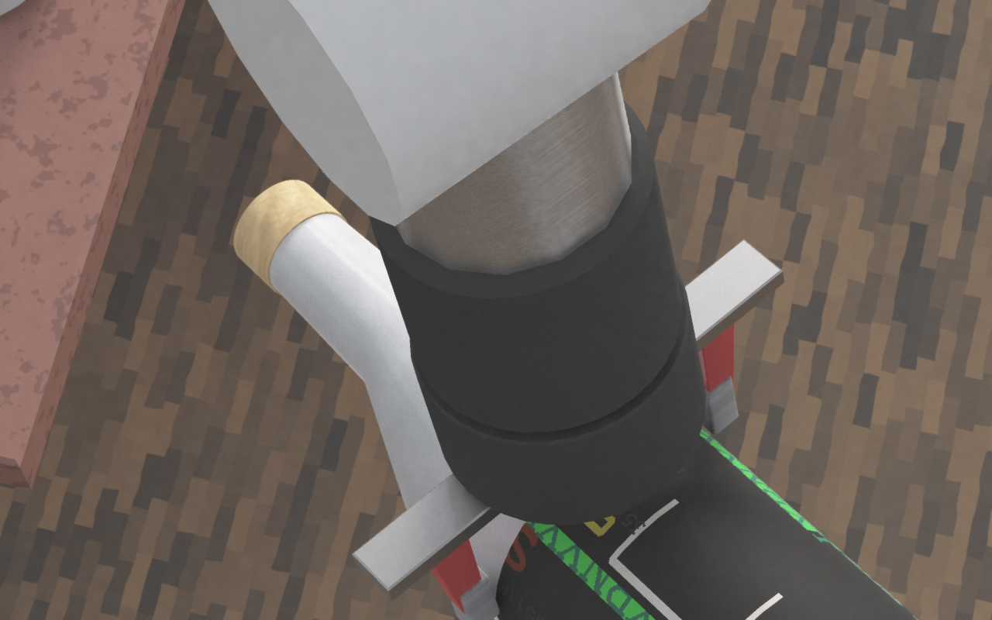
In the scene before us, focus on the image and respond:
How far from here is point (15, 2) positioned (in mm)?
1092

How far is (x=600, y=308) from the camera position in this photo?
0.64m

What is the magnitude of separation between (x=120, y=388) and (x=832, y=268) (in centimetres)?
45.1

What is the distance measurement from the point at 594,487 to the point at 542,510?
0.053 ft

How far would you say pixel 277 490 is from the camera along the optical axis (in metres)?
1.75

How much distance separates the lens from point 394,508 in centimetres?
174.6

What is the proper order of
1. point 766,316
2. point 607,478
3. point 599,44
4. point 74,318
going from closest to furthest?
point 599,44 → point 607,478 → point 74,318 → point 766,316

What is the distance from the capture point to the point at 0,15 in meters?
1.09

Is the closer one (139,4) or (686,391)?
(686,391)

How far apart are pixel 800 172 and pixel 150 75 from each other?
2.609 ft

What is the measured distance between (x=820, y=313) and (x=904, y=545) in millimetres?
157

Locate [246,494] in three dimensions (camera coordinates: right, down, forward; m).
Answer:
(-0.152, 0.113, 1.750)

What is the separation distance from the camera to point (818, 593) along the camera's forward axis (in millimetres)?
714

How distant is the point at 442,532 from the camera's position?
712 millimetres

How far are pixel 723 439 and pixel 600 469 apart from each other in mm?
1080

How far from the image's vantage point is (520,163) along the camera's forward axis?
0.60 metres

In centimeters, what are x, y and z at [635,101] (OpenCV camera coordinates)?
(9.0, -13.4, 184.5)

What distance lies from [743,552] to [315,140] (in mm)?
184

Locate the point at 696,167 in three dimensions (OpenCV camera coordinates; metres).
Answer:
(0.128, -0.091, 1.828)

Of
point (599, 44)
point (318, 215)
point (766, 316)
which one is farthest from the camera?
point (766, 316)

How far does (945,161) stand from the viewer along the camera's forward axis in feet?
6.00

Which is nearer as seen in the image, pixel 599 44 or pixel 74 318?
pixel 599 44
